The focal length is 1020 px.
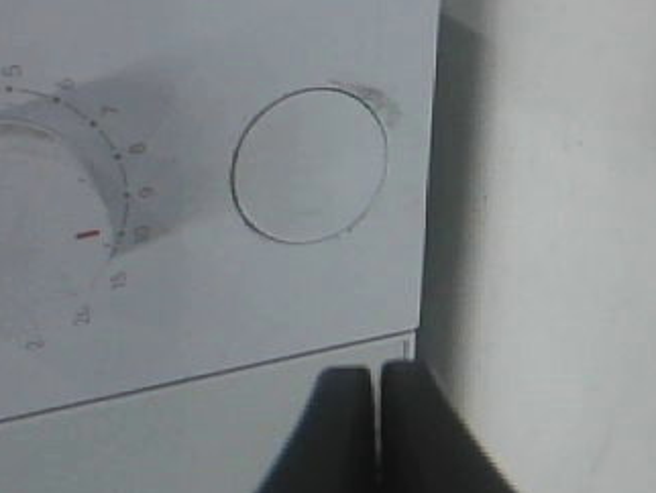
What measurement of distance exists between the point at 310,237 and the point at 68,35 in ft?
0.220

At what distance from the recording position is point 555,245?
0.210 meters

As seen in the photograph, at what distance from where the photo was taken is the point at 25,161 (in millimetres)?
173

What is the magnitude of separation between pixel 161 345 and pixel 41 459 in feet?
0.113

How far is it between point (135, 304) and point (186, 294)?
0.035 feet

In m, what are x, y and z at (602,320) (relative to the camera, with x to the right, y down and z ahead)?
(0.053, 0.014, 0.198)

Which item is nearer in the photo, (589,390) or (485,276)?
(589,390)

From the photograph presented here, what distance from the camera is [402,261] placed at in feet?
0.760

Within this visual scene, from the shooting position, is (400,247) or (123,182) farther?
(400,247)

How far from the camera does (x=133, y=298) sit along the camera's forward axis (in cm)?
21.0

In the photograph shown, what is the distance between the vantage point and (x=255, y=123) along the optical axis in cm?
20.3

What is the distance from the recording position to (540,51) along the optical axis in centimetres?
20.7

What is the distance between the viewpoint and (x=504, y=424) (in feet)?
0.773

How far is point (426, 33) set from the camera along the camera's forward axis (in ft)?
0.687

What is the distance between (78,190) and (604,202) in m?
0.097

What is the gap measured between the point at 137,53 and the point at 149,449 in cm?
9.0

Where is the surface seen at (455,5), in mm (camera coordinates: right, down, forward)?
(30, -57, 238)

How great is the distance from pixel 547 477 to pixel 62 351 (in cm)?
10.5

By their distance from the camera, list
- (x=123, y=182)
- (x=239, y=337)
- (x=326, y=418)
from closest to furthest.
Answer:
(x=326, y=418) → (x=123, y=182) → (x=239, y=337)

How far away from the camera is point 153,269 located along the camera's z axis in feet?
0.685

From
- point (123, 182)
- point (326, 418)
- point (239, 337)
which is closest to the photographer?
point (326, 418)

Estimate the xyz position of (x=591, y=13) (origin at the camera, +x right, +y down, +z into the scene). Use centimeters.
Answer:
(5.1, -4.5, 19.1)

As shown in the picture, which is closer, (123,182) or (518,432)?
(123,182)
